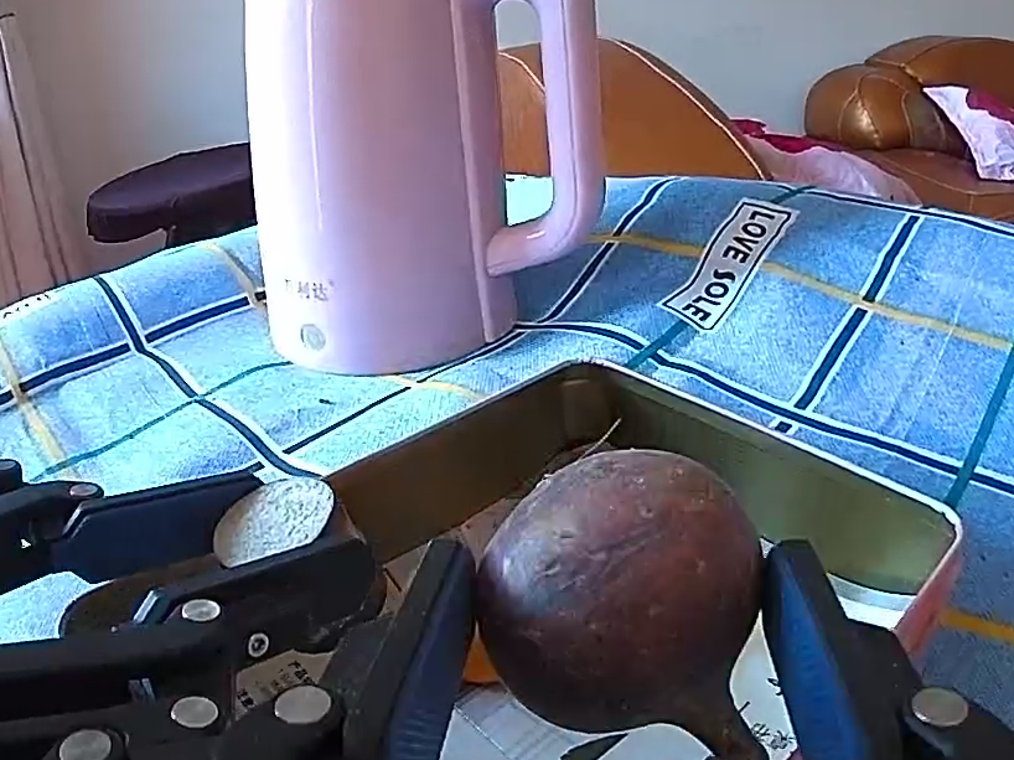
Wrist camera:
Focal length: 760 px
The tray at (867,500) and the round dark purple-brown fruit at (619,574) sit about 5 in from each other.
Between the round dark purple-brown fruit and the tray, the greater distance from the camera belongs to the tray.
